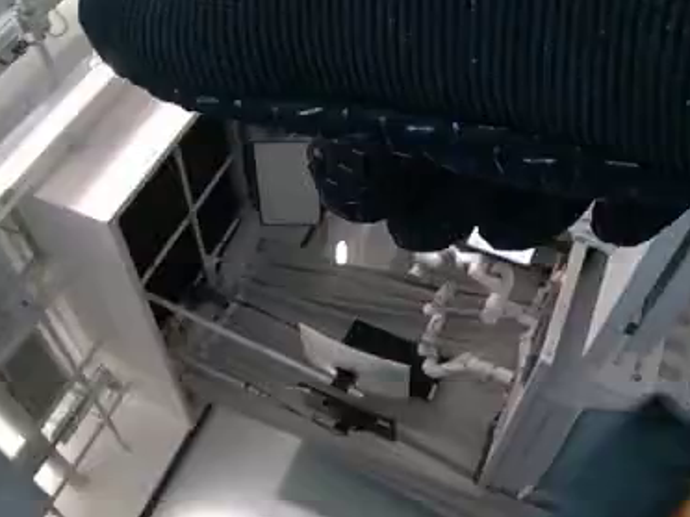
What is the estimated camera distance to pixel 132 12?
90 mm

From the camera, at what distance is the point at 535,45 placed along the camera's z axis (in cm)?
7.1

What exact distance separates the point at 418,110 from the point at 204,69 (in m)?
0.025

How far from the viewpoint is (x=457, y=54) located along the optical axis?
0.075m

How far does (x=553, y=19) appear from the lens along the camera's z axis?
7.0 cm

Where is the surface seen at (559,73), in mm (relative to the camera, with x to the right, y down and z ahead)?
(20, -18, 71)

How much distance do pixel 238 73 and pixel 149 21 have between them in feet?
0.039

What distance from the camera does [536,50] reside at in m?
0.071

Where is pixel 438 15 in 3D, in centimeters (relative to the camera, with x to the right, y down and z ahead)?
(0.9, -2.4, 7.4)

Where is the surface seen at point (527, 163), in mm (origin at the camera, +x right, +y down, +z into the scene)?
(19, -10, 78)

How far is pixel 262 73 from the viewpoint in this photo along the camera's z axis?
0.085 m

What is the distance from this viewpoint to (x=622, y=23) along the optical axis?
2.64 inches

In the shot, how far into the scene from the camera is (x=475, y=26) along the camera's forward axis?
0.073 m

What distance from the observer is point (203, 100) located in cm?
9.0
